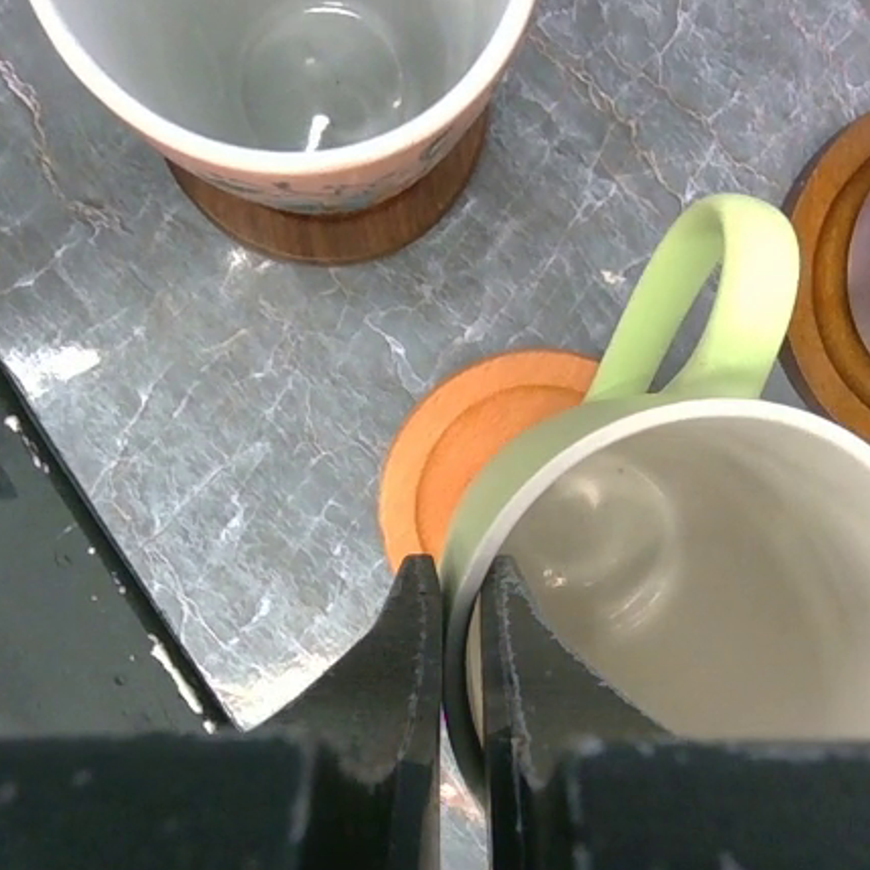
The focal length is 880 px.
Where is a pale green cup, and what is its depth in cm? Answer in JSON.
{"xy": [722, 542], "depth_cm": 17.3}
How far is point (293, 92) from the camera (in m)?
0.225
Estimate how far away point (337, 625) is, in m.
0.257
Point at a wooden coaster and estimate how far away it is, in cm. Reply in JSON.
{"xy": [520, 388], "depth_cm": 24.8}
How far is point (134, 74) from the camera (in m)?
0.152
